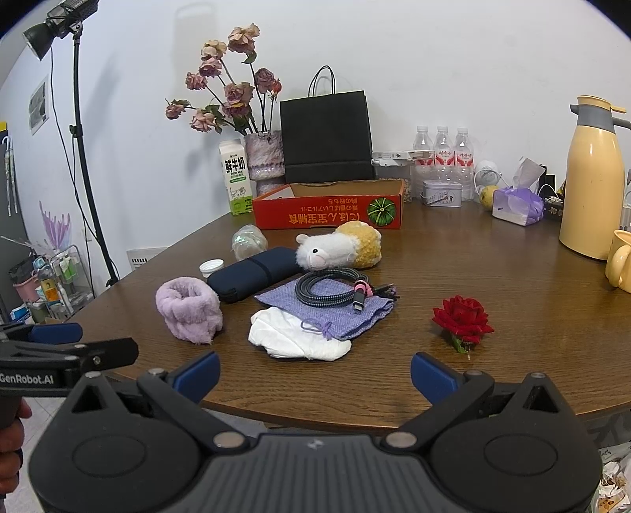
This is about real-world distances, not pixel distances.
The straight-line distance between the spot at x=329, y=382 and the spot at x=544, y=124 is 100.9 cm.
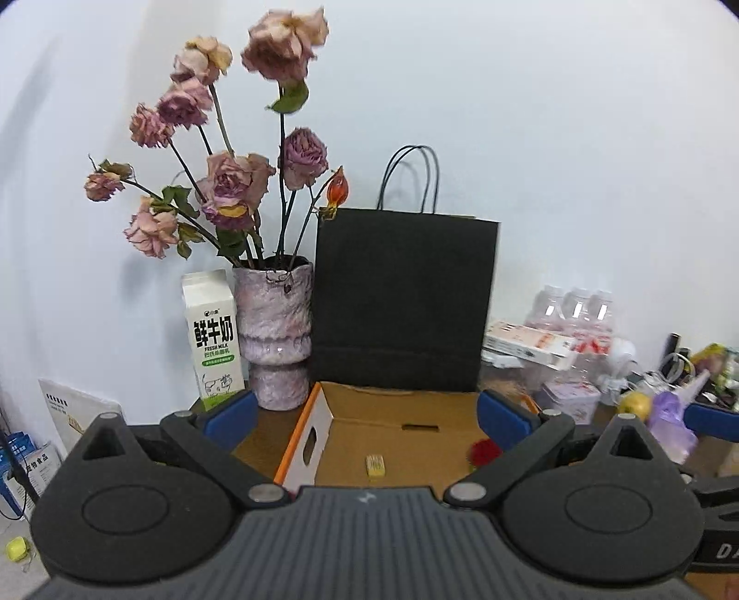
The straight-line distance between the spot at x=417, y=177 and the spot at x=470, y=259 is 18.3 cm.
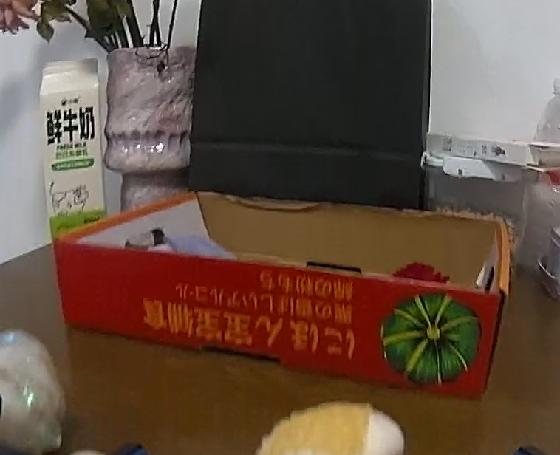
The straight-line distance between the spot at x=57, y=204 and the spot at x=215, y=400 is 41.5 cm.
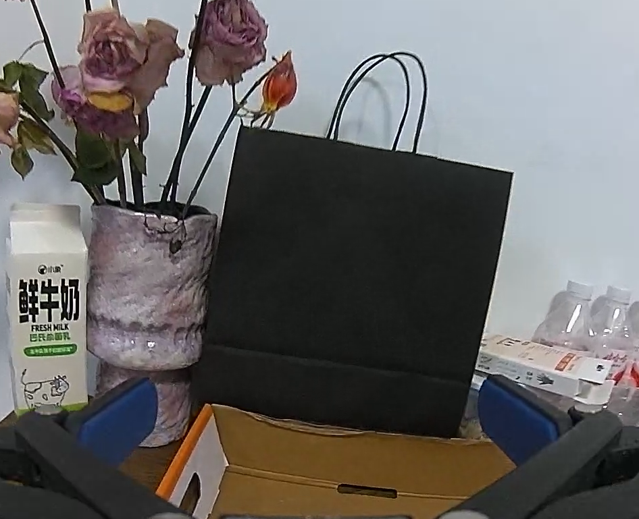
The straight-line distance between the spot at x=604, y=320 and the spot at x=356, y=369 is 34.5 cm.
